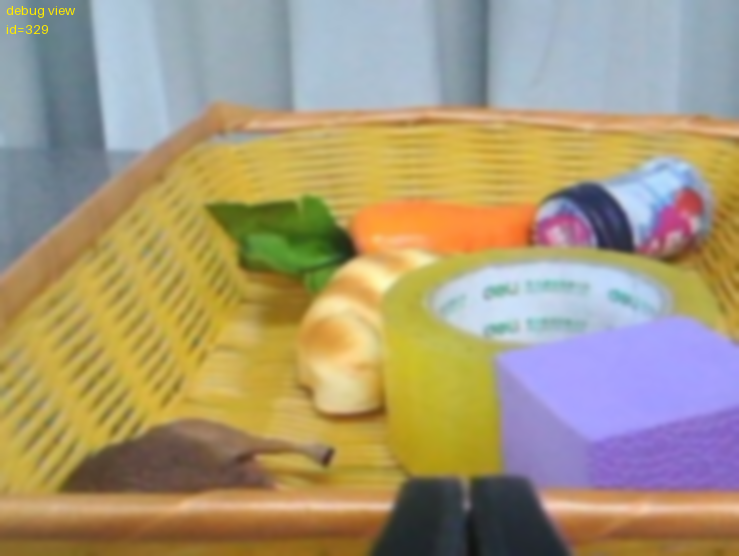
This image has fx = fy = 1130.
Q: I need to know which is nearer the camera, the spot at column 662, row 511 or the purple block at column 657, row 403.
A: The spot at column 662, row 511 is closer to the camera.
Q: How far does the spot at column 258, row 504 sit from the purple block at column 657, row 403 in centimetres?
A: Around 10.2 cm, point to point.
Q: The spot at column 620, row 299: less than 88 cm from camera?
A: yes
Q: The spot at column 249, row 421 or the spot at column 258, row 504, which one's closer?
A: The spot at column 258, row 504.
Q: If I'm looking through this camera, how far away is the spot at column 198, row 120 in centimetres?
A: Roughly 55.3 cm from the viewpoint.
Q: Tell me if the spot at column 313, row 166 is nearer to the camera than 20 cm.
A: no
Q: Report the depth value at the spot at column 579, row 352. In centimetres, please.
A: It's roughly 29.8 cm from the lens.
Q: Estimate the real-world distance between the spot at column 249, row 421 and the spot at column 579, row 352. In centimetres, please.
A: ~14.2 cm
